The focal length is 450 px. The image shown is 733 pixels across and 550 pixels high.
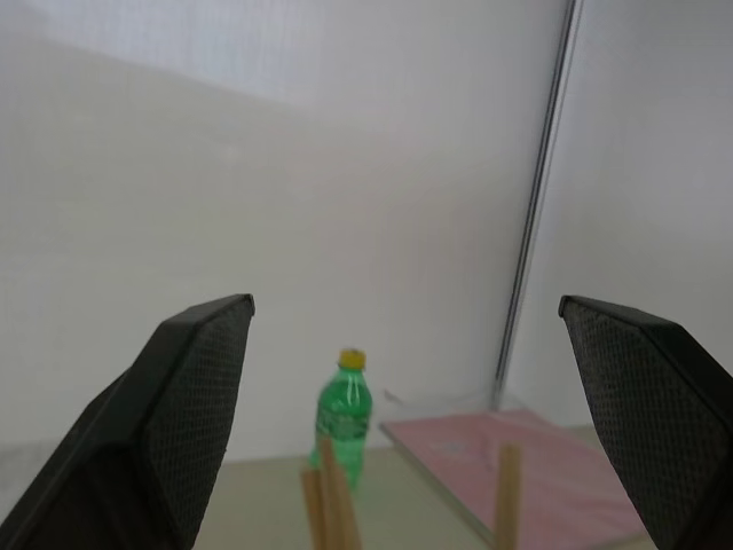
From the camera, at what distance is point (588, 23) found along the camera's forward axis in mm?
835

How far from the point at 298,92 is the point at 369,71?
120 mm

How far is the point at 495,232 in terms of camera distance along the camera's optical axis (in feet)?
2.92

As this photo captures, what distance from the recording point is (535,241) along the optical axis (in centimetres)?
93.1

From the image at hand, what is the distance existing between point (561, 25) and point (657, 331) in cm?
98.4

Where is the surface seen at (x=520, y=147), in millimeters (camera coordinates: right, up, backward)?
(299, 251, -880)

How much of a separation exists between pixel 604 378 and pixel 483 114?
818 millimetres

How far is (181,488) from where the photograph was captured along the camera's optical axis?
6.7 cm

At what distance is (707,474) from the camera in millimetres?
62

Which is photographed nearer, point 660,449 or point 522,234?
point 660,449

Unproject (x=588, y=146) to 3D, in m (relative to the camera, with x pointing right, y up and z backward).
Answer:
(0.419, 0.247, -0.854)

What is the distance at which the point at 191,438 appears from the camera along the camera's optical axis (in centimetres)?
7.0

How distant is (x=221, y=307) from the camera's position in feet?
0.29

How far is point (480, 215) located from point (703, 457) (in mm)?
832

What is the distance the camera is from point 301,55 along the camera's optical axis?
23.98 inches

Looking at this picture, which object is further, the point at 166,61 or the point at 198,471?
the point at 166,61

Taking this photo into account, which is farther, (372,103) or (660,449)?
(372,103)

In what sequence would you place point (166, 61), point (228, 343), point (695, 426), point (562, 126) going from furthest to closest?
1. point (562, 126)
2. point (166, 61)
3. point (228, 343)
4. point (695, 426)

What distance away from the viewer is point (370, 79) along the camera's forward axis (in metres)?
0.68

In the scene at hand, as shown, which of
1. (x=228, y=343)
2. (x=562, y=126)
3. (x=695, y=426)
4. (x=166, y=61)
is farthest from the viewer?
(x=562, y=126)

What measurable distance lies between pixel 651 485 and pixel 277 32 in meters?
0.65

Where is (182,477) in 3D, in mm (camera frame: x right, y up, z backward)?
(-28, -30, -67)

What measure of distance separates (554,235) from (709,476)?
3.004ft
